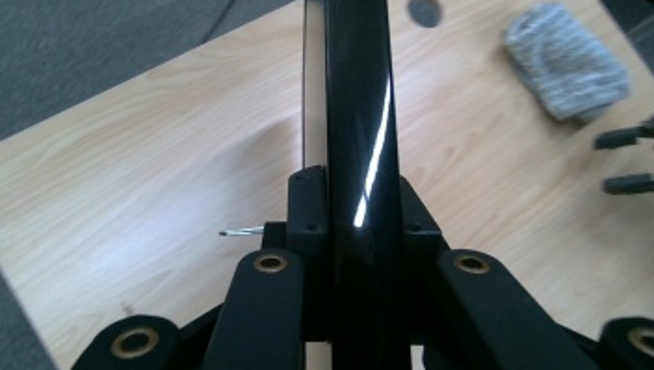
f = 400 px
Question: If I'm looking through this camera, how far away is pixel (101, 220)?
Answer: About 0.382 metres

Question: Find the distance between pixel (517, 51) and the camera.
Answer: About 0.501 metres

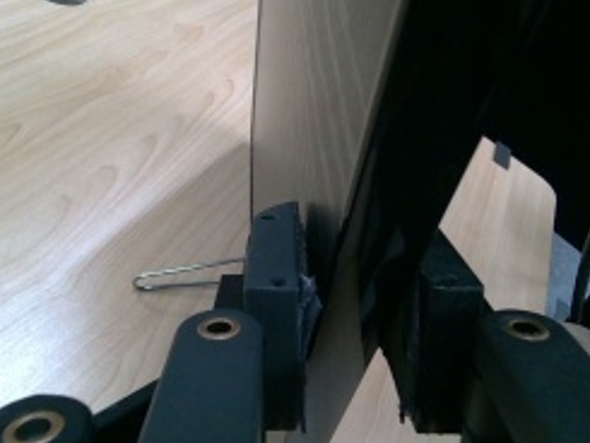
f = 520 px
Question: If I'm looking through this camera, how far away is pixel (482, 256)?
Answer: About 0.477 metres

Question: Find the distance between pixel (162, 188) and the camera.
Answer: About 0.363 metres

